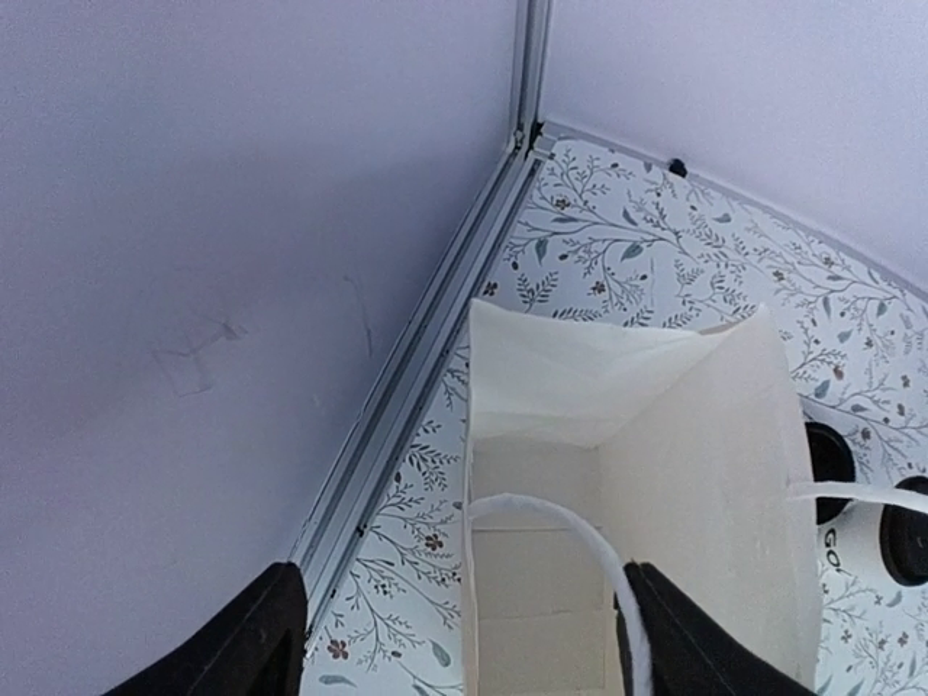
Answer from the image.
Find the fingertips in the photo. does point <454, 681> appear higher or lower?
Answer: lower
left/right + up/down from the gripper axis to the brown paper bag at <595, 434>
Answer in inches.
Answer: right 3.8, down 4.9
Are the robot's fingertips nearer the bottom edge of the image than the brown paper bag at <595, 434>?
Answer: yes
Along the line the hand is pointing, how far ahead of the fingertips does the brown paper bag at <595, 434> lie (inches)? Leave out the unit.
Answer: 8.8
